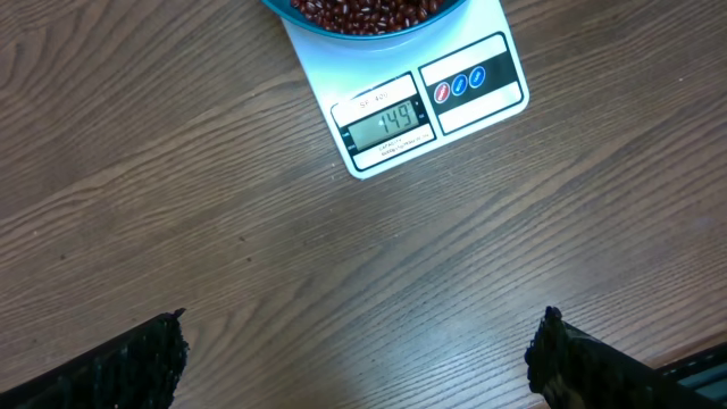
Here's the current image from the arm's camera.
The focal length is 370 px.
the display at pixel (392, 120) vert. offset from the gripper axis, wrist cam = 0.4 centimeters up
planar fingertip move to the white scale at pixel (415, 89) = 3.9 centimeters right, then 2.8 centimeters up
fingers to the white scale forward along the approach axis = 22.2 centimeters
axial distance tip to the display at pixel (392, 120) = 21.8 centimeters
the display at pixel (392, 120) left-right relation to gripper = right
